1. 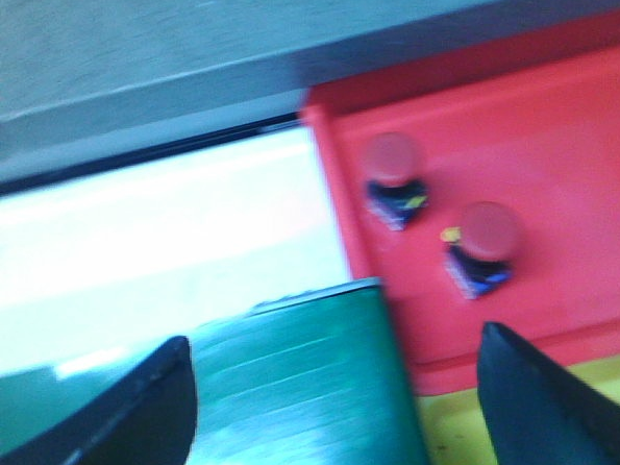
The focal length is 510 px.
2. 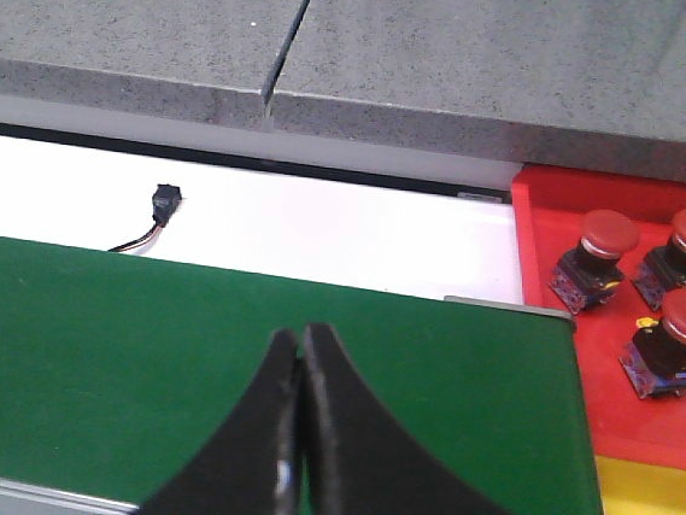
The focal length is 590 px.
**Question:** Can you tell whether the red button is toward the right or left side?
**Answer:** Right

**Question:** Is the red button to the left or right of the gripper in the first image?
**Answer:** Right

